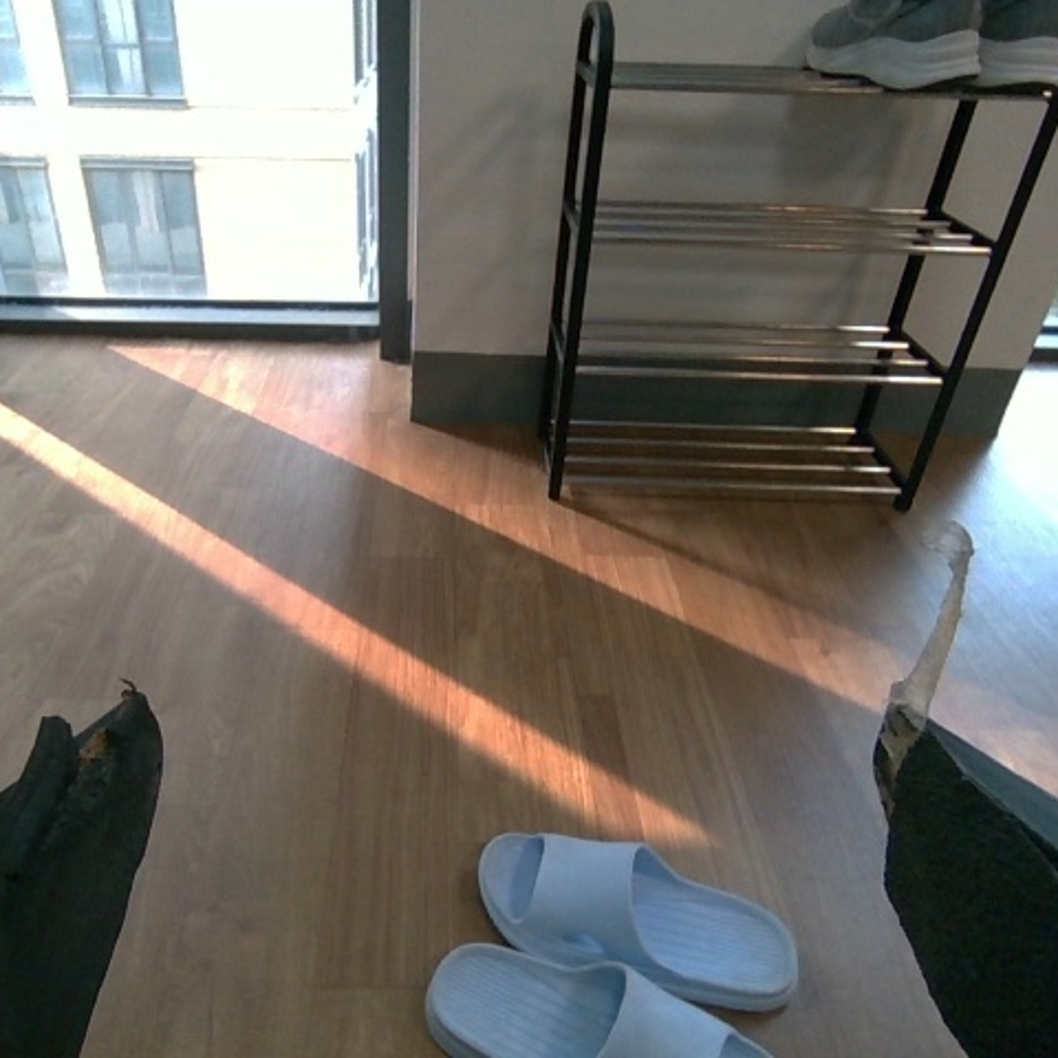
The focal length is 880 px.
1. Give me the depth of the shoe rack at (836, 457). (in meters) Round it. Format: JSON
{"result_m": 1.21}
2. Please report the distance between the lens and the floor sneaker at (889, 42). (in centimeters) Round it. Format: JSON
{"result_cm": 84}
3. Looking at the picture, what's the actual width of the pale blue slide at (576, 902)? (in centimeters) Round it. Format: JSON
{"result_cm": 8}
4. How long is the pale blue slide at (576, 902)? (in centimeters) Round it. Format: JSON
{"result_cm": 22}
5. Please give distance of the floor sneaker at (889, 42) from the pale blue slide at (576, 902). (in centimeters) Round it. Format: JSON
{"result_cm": 84}
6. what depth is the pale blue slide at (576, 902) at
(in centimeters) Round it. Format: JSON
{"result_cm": 60}
